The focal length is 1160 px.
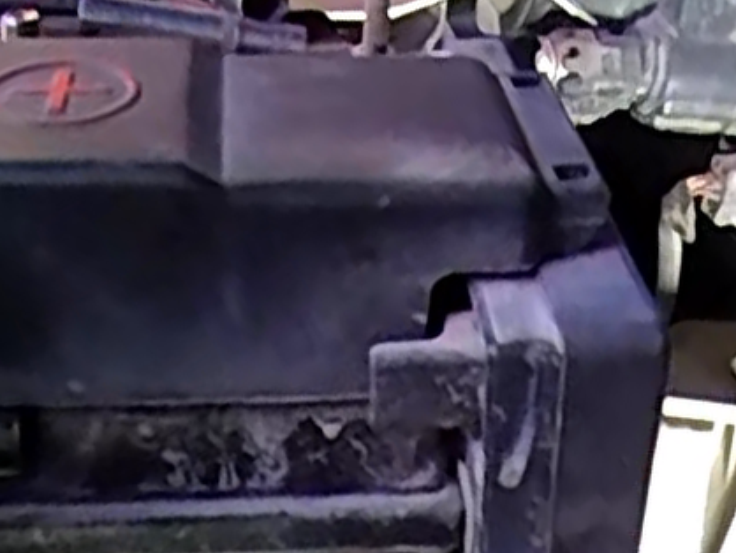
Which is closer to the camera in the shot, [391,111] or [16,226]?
[16,226]

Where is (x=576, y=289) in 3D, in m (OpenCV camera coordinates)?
(0.027, 0.002, 0.153)

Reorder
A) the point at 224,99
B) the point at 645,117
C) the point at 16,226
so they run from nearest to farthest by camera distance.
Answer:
the point at 16,226
the point at 224,99
the point at 645,117

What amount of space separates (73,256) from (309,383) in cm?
3.7

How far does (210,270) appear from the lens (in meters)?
0.150

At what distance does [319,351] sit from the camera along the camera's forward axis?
0.157 meters

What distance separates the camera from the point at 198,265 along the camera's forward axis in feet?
0.490

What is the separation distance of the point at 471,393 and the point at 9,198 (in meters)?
0.065

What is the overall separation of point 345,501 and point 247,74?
65 millimetres

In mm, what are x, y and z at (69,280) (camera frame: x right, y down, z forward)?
(-38, 1, 148)

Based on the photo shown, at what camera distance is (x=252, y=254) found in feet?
0.490

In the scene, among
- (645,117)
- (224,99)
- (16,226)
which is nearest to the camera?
(16,226)

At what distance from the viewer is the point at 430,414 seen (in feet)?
0.522

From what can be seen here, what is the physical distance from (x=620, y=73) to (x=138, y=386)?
0.375m

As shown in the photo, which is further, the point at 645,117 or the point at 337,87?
the point at 645,117

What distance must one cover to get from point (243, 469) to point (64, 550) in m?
0.028

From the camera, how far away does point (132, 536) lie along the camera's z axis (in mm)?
170

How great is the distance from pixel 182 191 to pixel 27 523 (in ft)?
0.189

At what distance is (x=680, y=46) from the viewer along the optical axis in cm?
48.9

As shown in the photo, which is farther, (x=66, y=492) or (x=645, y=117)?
(x=645, y=117)

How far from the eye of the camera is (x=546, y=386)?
14.9 cm

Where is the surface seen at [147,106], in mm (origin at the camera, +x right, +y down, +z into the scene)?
(-30, -23, 157)

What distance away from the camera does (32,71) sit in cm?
16.3
